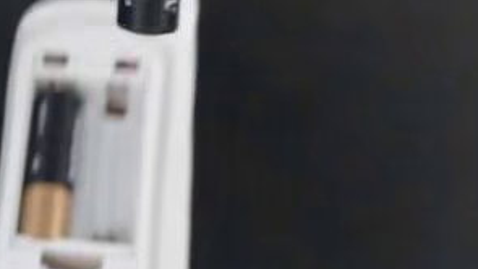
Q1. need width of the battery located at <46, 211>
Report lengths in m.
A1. 0.013 m

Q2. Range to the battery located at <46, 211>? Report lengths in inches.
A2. 11.0 in

